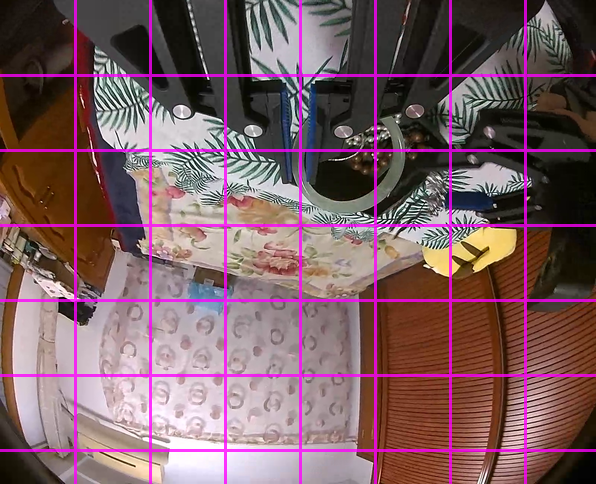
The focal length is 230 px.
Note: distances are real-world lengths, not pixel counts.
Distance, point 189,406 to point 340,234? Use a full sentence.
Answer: The direct distance between point 189,406 and point 340,234 works out to 1.82 metres.
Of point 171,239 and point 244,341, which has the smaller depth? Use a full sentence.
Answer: Measured from the camera, the closer of point 171,239 and point 244,341 is point 171,239.
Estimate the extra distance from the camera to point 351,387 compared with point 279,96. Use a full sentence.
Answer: The additional distance from the camera to point 351,387, beyond point 279,96, is 1.80 metres.
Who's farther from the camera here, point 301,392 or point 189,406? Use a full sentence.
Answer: Between point 301,392 and point 189,406, the one lying at greater depth is point 301,392.
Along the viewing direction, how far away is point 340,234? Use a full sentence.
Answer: In camera coordinates, point 340,234 has a depth of 0.82 metres.
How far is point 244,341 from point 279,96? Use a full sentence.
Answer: Measured in 3D, the distance from point 244,341 to point 279,96 is 2.03 metres.
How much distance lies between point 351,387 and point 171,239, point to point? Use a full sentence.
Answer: The distance separating point 351,387 and point 171,239 is roughly 2.08 metres.
